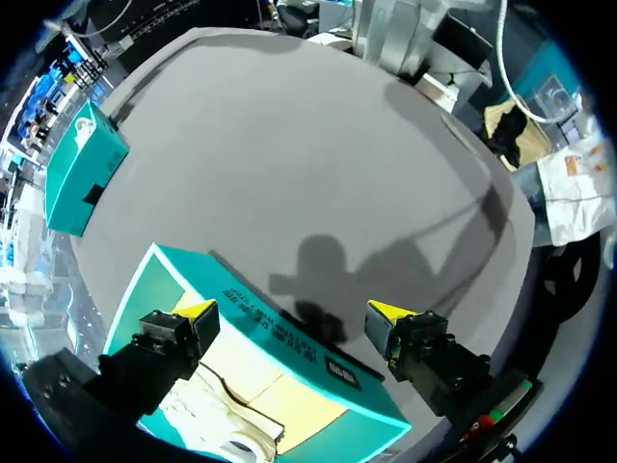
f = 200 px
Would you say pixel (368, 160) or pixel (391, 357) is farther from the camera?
pixel (368, 160)
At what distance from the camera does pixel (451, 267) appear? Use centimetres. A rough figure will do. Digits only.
30
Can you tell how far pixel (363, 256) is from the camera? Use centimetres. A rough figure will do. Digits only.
31
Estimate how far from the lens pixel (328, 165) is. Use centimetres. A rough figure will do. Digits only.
34
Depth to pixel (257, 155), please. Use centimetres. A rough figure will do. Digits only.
34
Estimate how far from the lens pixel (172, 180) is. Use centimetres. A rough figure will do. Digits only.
34
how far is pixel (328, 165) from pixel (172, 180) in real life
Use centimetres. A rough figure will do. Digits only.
31
